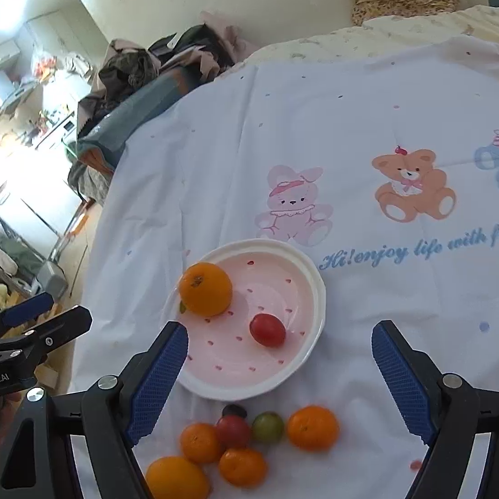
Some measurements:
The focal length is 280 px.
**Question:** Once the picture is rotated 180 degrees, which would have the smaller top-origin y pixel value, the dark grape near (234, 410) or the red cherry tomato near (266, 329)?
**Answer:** The dark grape.

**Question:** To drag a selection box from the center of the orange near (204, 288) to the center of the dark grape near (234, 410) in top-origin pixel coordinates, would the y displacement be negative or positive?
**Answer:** Positive.

